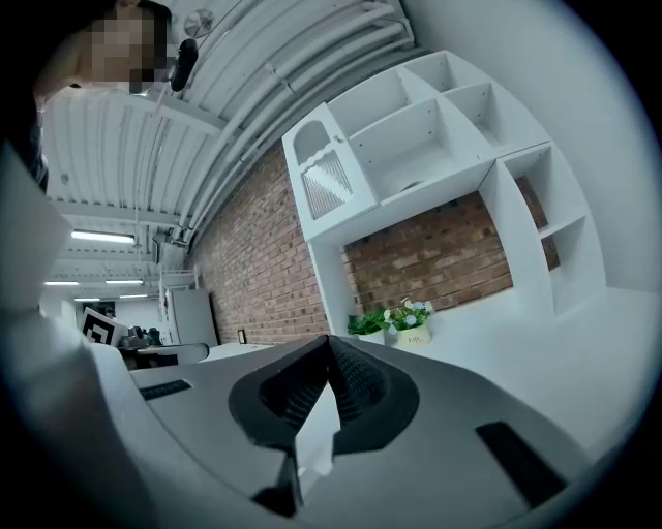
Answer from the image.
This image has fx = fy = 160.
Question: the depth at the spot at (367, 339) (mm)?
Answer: 552 mm.

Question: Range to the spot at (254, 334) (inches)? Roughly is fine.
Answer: 52 in.

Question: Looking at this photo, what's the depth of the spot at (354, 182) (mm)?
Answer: 492 mm.

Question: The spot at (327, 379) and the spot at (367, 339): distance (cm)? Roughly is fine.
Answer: 52 cm.

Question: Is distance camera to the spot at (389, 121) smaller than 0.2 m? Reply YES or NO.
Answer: NO.

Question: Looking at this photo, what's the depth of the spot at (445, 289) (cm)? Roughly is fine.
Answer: 60 cm.

